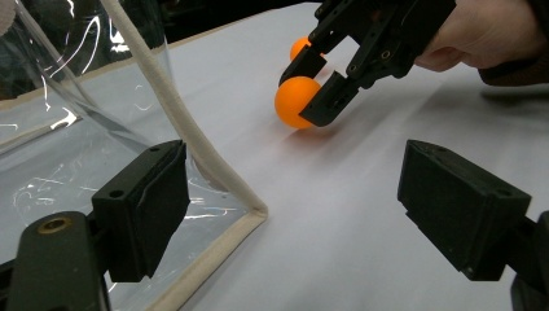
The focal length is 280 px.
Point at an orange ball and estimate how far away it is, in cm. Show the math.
Position in the image: (295, 92)
Opposite edges: (289, 125), (301, 77)
Apparent size = √((301 − 289)² + (125 − 77)²) = 49 px
Real size ≈ 3.7 cm
Depth = focal length × real size / apparent size = 280 × 3.7 / 49 = 21.1 cm
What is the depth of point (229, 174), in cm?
15.0
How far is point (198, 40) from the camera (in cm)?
47.7
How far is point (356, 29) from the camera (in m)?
0.218
